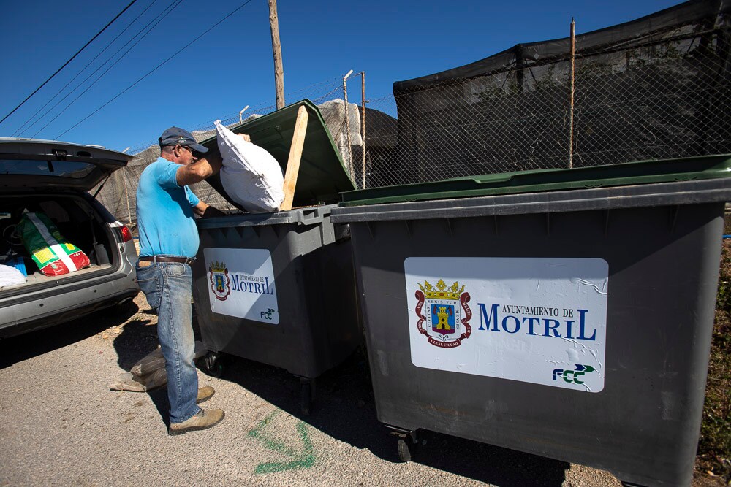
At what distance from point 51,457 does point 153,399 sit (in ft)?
2.28

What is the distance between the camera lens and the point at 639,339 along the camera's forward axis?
1.47 meters

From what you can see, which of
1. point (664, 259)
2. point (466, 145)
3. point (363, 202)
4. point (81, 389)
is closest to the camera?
point (664, 259)

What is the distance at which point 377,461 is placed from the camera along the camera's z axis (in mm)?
2160

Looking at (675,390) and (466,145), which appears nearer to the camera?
(675,390)

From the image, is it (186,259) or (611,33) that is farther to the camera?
(611,33)

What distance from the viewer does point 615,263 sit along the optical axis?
4.76 feet

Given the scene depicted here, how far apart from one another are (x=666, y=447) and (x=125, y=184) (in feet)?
42.6

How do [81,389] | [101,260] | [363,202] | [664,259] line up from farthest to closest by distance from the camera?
[101,260] > [81,389] > [363,202] > [664,259]

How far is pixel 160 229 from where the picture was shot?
2498mm

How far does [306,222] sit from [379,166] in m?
4.69

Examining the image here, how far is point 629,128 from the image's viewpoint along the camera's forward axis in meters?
5.23

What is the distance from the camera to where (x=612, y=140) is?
17.6ft

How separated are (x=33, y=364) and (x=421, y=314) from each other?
14.2ft

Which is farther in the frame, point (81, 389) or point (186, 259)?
point (81, 389)

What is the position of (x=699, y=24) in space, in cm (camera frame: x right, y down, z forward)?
(410, -269, 468)

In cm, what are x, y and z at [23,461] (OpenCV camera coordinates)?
(-219, 140, 244)

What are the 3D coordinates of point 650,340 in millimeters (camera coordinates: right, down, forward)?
(1083, 369, 1447)

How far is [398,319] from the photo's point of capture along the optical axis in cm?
193

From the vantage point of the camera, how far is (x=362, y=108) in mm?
5984

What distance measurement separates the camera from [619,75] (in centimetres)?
520

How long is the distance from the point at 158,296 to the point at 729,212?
19.1 ft

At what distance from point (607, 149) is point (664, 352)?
193 inches
